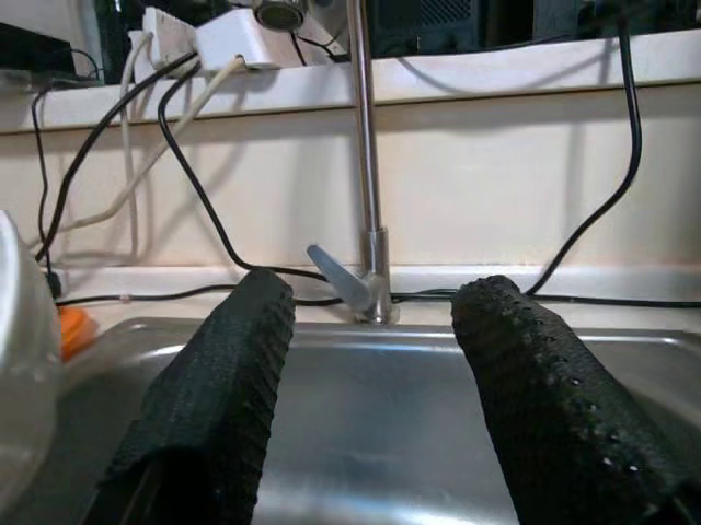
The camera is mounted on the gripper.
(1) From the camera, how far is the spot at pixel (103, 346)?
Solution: 0.405 m
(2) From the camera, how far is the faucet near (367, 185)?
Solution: 0.384 m
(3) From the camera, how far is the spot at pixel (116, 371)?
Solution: 0.379 m
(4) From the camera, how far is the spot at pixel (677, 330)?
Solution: 0.352 m
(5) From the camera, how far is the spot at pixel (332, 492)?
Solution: 0.413 m
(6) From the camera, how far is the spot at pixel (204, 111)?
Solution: 0.431 m
